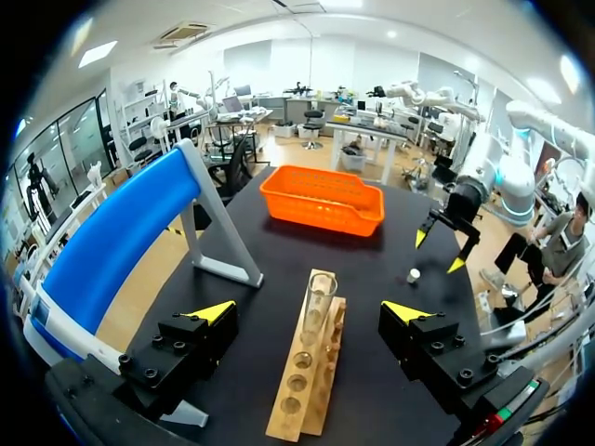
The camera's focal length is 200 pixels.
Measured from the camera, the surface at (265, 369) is 0.25 m away.
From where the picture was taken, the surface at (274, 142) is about 3.22 m away.
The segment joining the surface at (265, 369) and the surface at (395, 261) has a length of 0.34 m.
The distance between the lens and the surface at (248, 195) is 0.58 m.
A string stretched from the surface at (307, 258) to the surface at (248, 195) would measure 0.30 m.
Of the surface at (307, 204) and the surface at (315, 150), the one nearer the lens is the surface at (307, 204).
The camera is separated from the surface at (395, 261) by 0.41 m.
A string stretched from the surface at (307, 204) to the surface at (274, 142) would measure 3.23 m.
